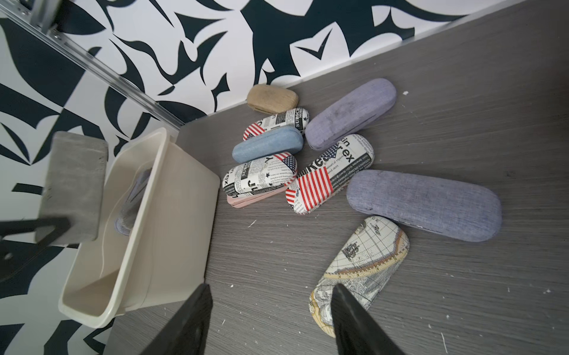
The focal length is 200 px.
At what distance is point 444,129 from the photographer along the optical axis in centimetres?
29.0

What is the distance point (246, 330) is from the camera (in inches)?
13.36

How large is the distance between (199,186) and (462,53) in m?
0.524

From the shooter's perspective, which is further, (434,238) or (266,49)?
(266,49)

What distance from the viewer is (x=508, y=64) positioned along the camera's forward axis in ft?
0.915

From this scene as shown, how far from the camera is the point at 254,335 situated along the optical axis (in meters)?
0.329

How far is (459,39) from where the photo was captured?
0.329 meters

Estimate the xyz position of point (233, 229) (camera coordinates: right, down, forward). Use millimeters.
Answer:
(-90, 103, 437)

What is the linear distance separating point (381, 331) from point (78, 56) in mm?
855

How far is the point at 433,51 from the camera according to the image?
345 millimetres

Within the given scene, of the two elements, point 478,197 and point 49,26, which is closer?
point 478,197

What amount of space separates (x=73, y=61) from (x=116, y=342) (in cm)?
72.8

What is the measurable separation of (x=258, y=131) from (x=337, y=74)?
0.688ft

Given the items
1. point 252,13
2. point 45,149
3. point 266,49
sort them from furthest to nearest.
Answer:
point 45,149, point 266,49, point 252,13

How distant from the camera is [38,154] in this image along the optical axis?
1.632 feet

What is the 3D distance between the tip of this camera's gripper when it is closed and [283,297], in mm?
265

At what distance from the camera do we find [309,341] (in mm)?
283

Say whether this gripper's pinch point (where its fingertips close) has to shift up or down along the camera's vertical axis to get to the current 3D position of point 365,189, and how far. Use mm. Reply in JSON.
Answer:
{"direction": "up", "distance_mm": 37}

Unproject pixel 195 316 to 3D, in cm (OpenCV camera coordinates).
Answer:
(-2.9, 4.7, 7.4)

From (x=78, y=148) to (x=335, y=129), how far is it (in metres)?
0.423

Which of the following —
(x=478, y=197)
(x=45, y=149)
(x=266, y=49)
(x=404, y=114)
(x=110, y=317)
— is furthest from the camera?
(x=45, y=149)

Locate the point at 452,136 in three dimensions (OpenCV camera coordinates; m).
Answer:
(0.254, -0.056, 0.281)

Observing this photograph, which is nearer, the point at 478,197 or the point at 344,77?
the point at 478,197

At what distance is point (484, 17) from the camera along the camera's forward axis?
1.055ft

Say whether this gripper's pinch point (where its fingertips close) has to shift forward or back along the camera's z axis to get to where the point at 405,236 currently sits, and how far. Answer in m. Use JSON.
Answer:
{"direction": "forward", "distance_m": 0.153}

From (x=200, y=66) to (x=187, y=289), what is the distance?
0.523 m

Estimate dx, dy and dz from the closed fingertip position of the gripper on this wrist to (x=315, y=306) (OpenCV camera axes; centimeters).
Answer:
(5.5, 10.9, 17.2)
